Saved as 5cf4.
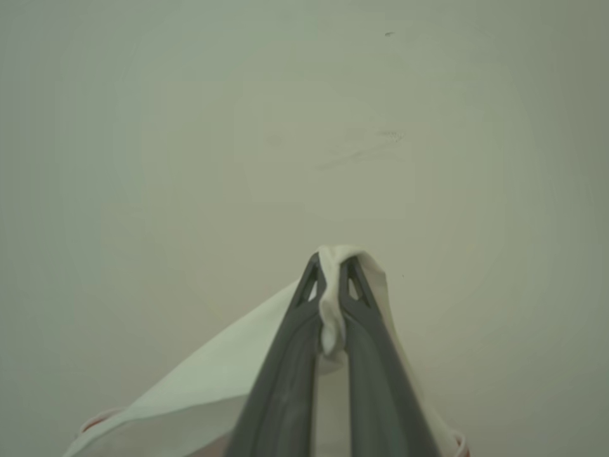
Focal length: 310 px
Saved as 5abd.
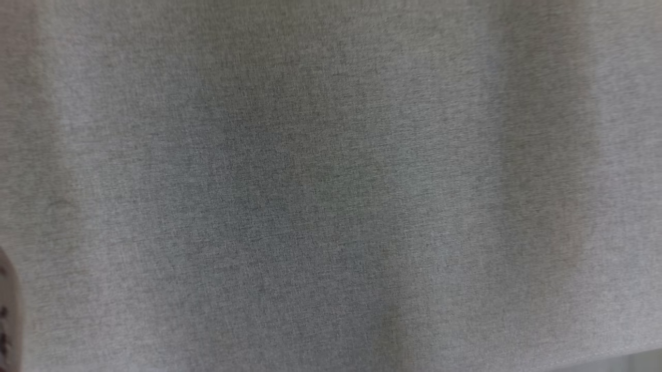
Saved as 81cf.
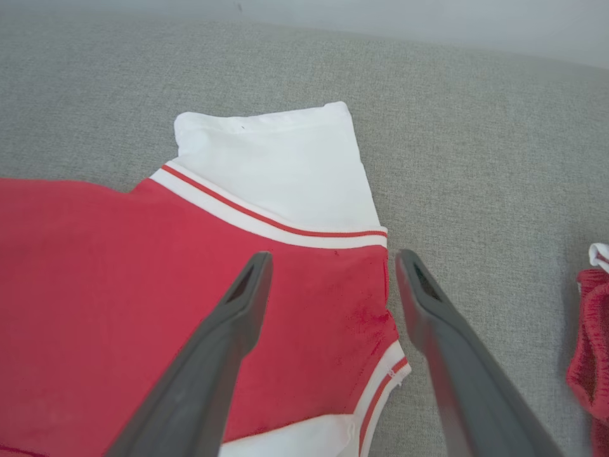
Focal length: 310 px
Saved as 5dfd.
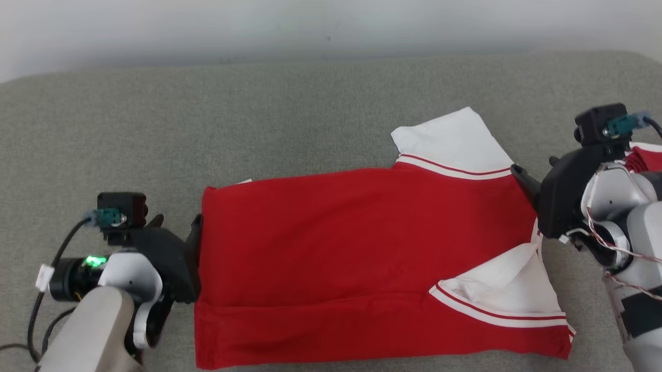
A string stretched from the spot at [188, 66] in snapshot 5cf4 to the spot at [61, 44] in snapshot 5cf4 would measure 20.3 centimetres.
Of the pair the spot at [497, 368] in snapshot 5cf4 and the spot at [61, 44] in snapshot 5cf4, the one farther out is the spot at [61, 44] in snapshot 5cf4.
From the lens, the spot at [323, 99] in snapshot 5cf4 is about 40.2 centimetres away.
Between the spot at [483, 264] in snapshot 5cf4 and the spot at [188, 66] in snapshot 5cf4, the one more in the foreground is the spot at [483, 264] in snapshot 5cf4.
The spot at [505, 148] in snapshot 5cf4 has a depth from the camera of 32.6 centimetres.
